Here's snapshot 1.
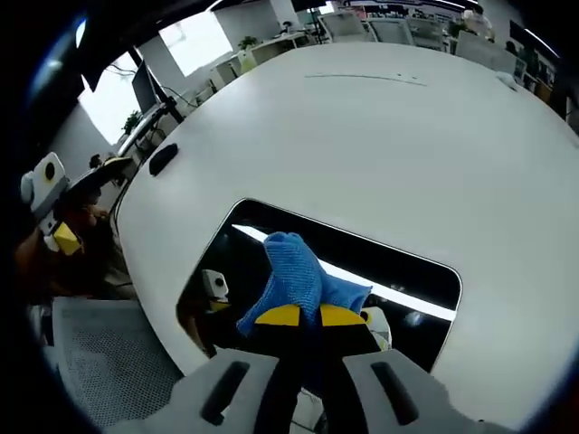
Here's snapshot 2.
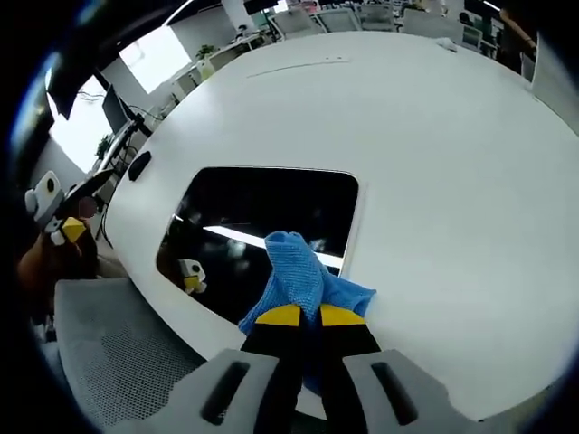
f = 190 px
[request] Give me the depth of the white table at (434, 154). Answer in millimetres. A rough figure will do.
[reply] 158 mm
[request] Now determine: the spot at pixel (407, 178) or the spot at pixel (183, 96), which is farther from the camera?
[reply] the spot at pixel (183, 96)
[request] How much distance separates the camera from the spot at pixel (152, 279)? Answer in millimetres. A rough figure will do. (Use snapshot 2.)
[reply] 194 mm
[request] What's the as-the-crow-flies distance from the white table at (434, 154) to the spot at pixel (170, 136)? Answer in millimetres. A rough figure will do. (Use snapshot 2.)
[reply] 597 mm
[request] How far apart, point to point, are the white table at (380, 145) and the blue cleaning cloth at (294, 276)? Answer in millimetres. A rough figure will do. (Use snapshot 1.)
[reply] 184 mm
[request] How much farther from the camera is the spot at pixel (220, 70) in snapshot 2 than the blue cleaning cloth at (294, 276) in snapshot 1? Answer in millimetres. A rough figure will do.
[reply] 653 mm
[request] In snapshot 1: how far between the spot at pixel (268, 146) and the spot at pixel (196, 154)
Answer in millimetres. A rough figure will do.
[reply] 185 mm
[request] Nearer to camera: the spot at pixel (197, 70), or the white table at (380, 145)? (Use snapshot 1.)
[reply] the white table at (380, 145)
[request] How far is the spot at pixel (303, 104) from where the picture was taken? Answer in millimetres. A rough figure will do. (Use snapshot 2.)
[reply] 259 mm
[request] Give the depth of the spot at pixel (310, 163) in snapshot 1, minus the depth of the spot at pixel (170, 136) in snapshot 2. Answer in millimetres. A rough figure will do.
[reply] -203 mm
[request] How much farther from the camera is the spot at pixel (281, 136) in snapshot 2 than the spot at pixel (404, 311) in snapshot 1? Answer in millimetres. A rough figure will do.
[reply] 124 mm
